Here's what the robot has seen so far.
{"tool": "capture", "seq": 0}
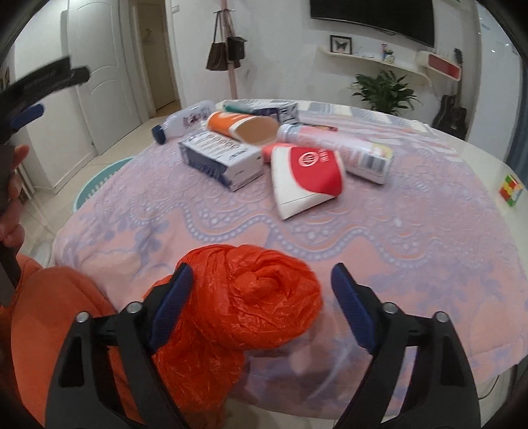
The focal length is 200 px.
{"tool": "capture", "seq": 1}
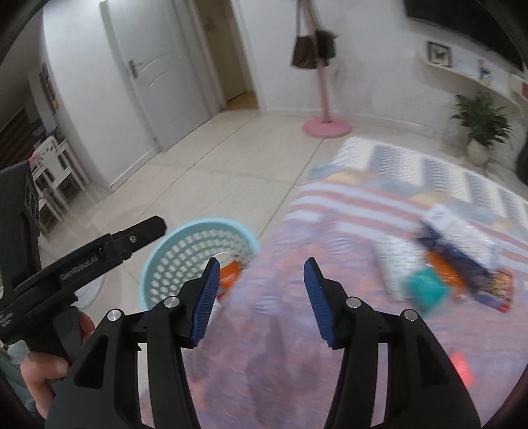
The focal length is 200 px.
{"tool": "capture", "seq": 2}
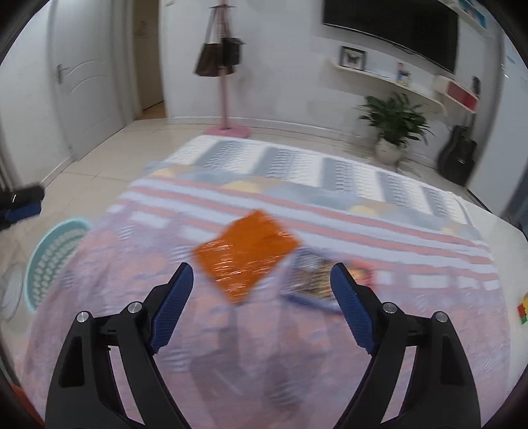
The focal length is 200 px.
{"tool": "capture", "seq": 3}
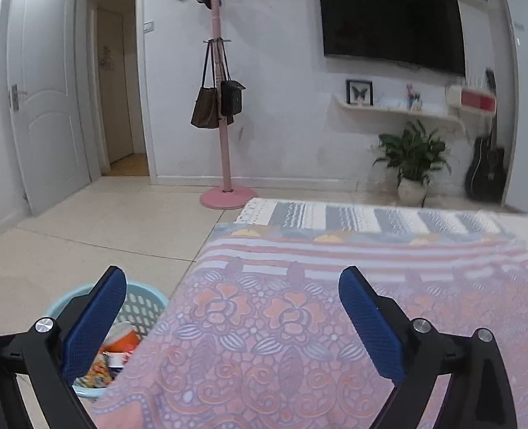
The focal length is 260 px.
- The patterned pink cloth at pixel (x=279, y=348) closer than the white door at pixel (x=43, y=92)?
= yes
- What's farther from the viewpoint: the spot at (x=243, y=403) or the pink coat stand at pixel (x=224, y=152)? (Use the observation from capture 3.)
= pink coat stand at pixel (x=224, y=152)
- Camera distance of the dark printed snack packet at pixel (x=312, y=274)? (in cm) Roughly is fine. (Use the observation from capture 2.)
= 19
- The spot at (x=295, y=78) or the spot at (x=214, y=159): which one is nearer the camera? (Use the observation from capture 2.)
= spot at (x=214, y=159)
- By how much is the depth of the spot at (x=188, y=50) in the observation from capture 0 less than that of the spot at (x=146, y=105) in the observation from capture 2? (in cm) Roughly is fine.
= 96
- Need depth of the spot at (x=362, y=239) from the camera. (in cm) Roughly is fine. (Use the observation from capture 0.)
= 18
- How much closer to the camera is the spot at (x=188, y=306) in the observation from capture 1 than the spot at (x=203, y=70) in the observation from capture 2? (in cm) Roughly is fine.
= 95
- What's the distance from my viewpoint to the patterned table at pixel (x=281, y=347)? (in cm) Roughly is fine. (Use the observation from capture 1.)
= 18
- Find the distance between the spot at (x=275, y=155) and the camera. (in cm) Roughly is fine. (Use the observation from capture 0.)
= 23
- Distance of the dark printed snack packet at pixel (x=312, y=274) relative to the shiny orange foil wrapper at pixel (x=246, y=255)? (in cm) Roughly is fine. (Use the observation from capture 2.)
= 8
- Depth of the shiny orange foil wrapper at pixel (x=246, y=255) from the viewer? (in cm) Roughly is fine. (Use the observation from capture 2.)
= 22
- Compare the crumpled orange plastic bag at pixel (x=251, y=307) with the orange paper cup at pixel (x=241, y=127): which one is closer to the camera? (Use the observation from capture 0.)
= crumpled orange plastic bag
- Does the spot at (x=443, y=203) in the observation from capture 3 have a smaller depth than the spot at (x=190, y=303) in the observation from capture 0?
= no
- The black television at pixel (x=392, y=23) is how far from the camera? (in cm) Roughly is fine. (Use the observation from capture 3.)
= 121
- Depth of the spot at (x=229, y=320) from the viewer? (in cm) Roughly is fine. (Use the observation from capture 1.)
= 22
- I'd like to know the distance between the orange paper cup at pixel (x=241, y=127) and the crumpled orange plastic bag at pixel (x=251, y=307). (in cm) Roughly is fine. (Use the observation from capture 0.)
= 22
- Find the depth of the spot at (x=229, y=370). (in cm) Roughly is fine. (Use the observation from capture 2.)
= 14
